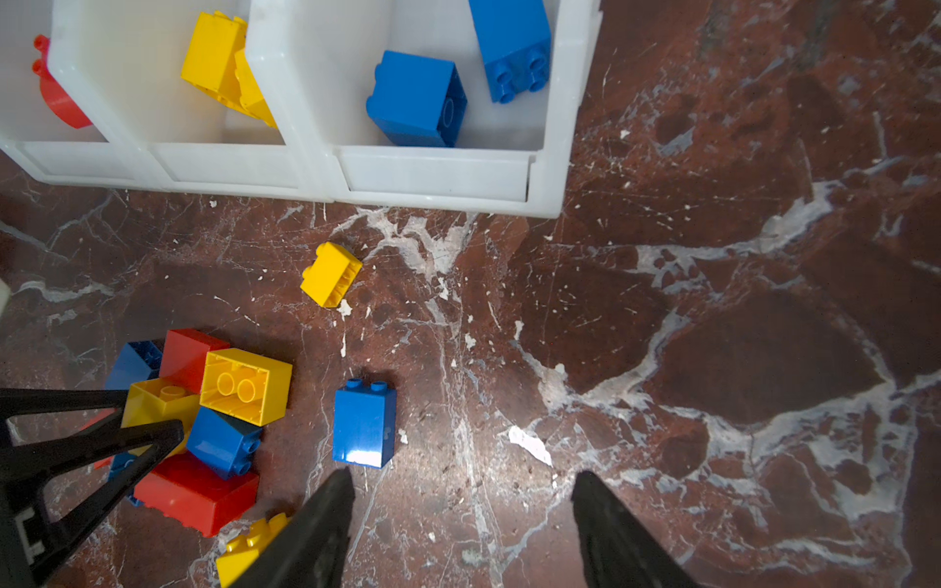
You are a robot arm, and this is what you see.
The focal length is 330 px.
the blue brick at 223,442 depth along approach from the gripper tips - 9 cm
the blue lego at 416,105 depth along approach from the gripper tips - 12 cm
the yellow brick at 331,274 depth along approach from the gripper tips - 12 cm
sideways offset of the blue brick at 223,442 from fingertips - left by 15 cm
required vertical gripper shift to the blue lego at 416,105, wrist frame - up by 9 cm
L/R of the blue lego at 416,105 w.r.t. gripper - left
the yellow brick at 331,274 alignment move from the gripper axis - left by 7 cm and up by 1 cm
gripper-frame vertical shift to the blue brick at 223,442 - down by 9 cm
